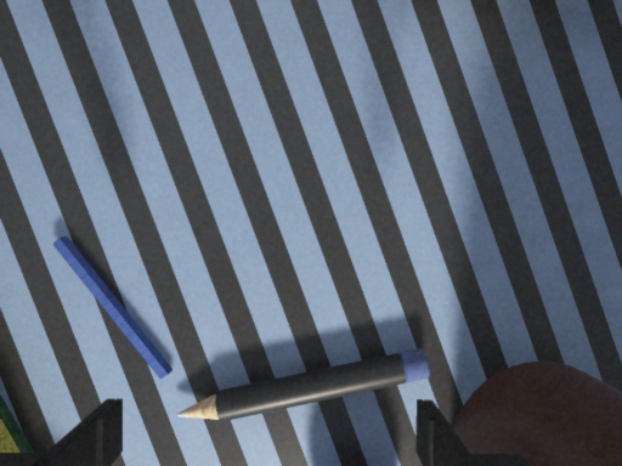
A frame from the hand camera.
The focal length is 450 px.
From this vantage point, how far off is the marker at (312, 386)? Its depth is about 202 mm.
What's the 3D distance the marker at (312, 386) to the surface at (383, 285)? Close to 57 mm.
What's the depth of the surface at (134, 95) in this frame? It's 209 mm away.
Checking: how far is the surface at (168, 147) from my camera right now? It's roughly 210 mm from the lens.
Quick one: depth of the surface at (363, 70)? Close to 213 mm.
